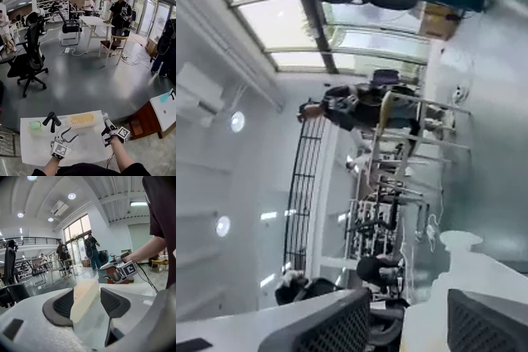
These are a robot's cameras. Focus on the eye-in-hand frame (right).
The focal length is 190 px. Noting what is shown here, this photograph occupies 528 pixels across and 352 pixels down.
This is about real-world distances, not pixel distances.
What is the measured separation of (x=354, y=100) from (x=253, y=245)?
6498 millimetres

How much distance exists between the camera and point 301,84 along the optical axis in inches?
235.82

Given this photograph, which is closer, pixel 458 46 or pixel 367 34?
pixel 458 46

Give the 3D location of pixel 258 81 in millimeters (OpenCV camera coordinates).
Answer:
(-2853, -2788, 5458)

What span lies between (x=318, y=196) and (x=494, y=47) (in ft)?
18.736

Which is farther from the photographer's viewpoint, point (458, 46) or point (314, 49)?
point (314, 49)

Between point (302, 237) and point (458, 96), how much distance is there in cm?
607.0

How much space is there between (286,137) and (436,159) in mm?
6123

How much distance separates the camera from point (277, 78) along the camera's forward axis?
5832 millimetres

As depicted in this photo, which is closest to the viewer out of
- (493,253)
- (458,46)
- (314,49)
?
(493,253)

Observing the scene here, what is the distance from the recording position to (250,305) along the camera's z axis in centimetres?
598.8

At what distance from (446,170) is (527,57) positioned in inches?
48.86

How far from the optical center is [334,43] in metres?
4.441

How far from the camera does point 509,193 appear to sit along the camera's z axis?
0.689 m

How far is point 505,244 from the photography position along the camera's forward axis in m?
0.642

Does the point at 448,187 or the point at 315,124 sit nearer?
the point at 448,187

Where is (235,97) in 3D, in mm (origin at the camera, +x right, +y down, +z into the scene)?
(-3461, -2282, 5343)

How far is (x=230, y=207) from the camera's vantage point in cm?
633.1

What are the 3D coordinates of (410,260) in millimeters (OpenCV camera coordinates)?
(935, 1434, 2909)

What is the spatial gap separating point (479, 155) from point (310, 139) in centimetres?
602.8

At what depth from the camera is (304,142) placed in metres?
6.604

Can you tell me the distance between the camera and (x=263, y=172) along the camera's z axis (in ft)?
21.761

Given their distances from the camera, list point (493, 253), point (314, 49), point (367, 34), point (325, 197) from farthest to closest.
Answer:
point (325, 197)
point (314, 49)
point (367, 34)
point (493, 253)
